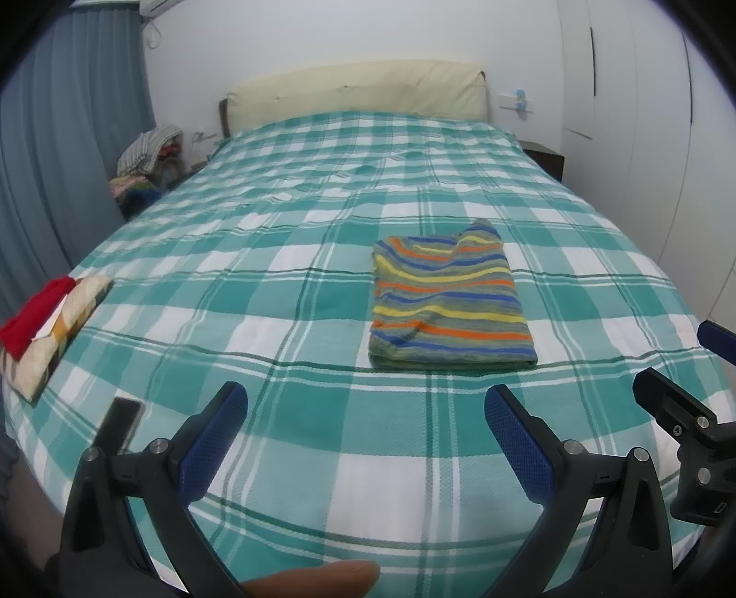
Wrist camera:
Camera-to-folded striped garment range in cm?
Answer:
32.6 cm
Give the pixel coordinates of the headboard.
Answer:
<359, 92>
